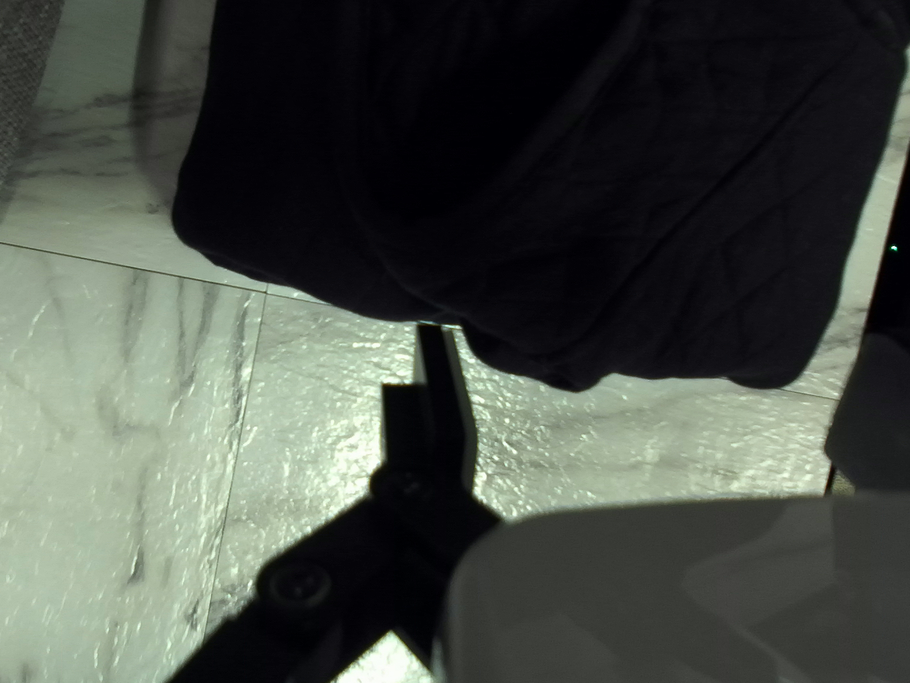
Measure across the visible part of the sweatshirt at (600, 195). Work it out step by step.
True size: about 22.1 cm
Edges: (175, 195), (867, 195)
Size in the image = 867 - 175 = 692 px
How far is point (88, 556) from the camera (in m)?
0.249
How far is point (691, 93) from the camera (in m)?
0.185
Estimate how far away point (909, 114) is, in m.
0.346
